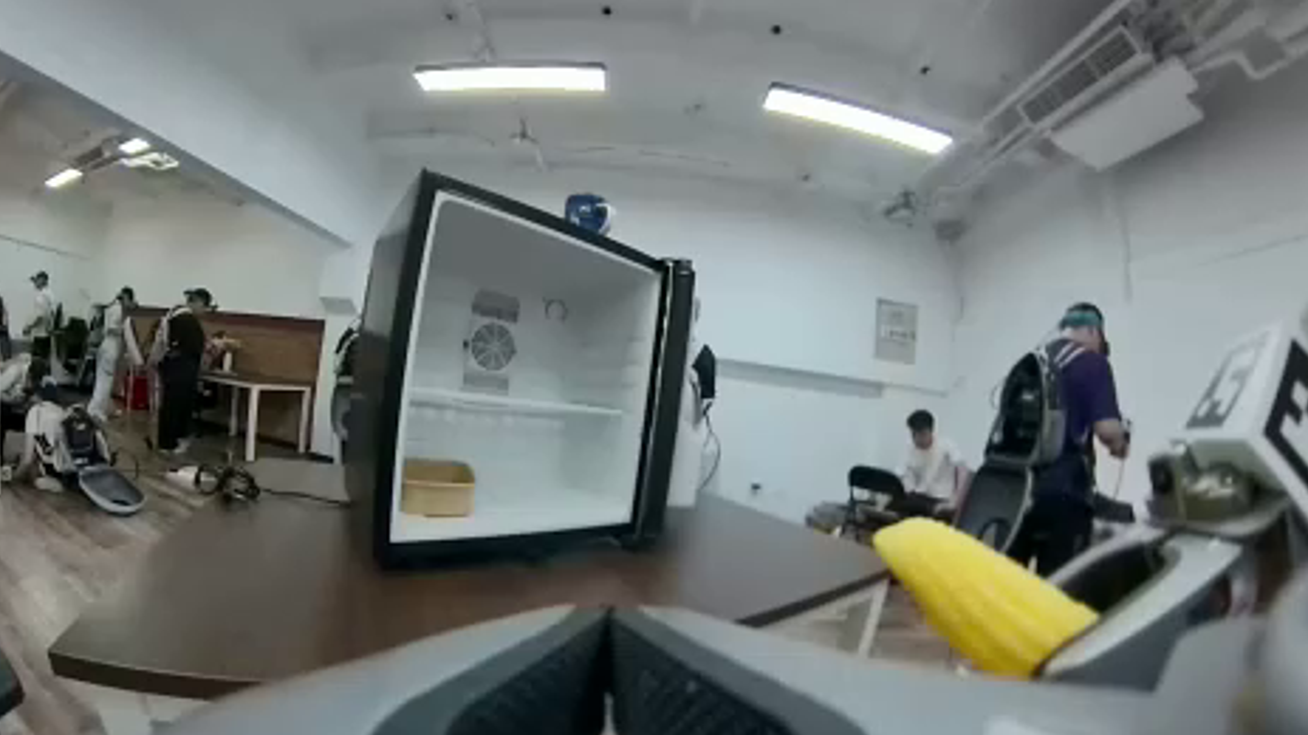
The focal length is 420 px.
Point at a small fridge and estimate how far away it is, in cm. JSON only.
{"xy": [521, 346], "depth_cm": 80.1}
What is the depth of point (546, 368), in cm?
83.5
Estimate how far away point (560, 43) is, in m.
2.499
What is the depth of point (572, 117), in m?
3.252
